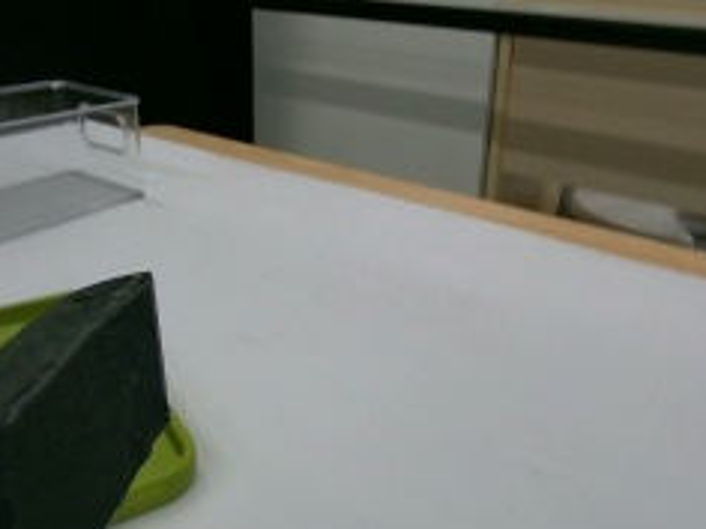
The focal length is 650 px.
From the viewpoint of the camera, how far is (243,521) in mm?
219

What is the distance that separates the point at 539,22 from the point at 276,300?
0.927 meters

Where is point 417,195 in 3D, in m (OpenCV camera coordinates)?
(0.058, -0.061, 0.577)

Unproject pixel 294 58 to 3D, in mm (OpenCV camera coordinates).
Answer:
(-159, -572, 1808)

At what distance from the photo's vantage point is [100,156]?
18.26 inches

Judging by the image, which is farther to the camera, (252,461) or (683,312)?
(683,312)

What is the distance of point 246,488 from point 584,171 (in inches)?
55.15

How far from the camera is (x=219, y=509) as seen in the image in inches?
8.79

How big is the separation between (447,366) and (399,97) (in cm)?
143.7

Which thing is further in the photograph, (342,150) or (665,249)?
(342,150)

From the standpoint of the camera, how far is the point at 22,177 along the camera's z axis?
41.9 cm

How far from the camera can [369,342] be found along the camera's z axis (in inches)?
12.60

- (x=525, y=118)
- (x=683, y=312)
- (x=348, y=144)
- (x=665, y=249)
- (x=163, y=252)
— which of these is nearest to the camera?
(x=683, y=312)

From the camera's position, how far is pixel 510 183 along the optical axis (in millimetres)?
1672

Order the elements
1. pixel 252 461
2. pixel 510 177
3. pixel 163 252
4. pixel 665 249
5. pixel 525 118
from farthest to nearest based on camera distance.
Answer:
pixel 510 177 → pixel 525 118 → pixel 665 249 → pixel 163 252 → pixel 252 461

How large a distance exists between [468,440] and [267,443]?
0.078m

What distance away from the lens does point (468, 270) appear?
396 mm

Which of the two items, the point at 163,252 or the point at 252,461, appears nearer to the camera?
the point at 252,461

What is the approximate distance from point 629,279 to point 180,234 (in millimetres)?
287

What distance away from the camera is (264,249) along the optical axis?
0.418 m

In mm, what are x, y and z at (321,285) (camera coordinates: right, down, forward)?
(-17, 12, 374)

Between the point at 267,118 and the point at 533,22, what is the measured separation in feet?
3.285

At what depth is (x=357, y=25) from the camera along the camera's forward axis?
1660 millimetres
